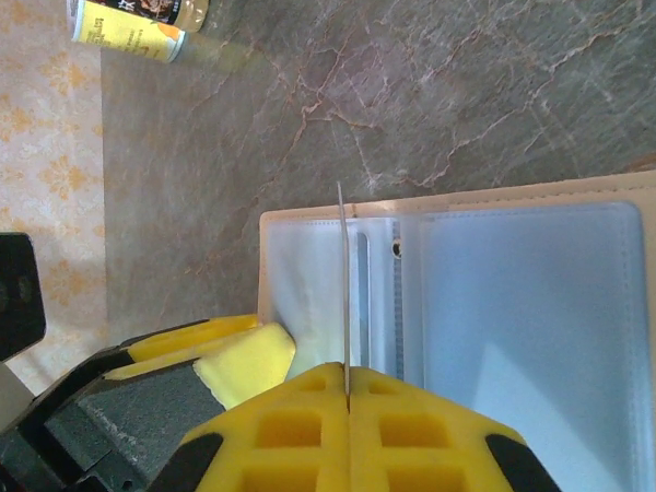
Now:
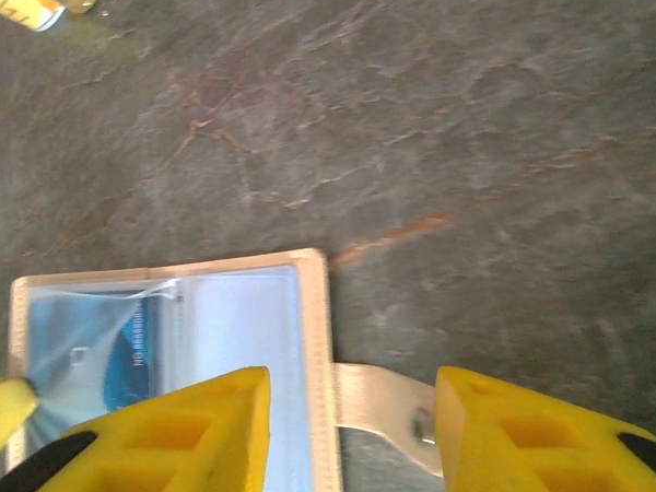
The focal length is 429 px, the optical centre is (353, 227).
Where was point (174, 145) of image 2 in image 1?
[289, 140]
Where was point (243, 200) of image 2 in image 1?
[366, 187]
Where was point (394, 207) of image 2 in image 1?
[575, 158]
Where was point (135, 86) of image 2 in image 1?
[246, 88]
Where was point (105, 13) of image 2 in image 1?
[214, 24]
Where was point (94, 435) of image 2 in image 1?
on the gripper
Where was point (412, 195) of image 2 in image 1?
[605, 134]
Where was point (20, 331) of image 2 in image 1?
moved
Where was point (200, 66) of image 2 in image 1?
[302, 44]
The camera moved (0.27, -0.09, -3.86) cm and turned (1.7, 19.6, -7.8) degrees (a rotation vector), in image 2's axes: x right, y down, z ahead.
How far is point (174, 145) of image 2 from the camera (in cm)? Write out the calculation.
Same point in image 1: (289, 140)
Lens distortion: small
Corrected for the turn = (289, 140) rotated by (-1.7, -19.6, 7.8) degrees = (139, 125)
Parallax in x = 139 - 174 = -35 px
Pixels from centre = 139 - 353 = -214 px
Depth = (focal length · move right - pixels from centre · move ahead) / parallax = (429 · 0.27 - (-214) · (-3.86)) / (-35) = (115.83 - 826.04) / (-35) = -710.21 / (-35) = 20.3 cm
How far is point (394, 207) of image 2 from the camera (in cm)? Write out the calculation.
Same point in image 1: (575, 158)
Lens distortion: small
Corrected for the turn = (575, 158) rotated by (-1.7, -19.6, 7.8) degrees = (417, 196)
Parallax in x = 417 - 394 = 23 px
Pixels from centre = 417 - 353 = 64 px
Depth = (focal length · move right - pixels from centre · move ahead) / parallax = (429 · 0.27 - 64 · (-3.86)) / 23 = (115.83 - (-247.04)) / 23 = 362.87 / 23 = 15.8 cm
